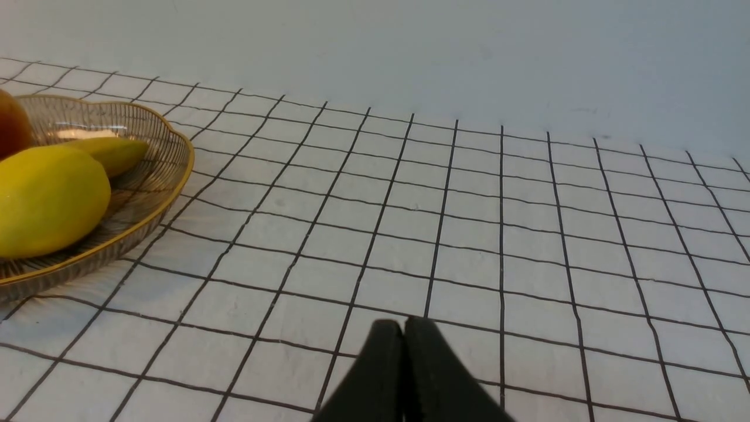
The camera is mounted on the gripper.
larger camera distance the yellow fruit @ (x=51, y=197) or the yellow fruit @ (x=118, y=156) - the yellow fruit @ (x=118, y=156)
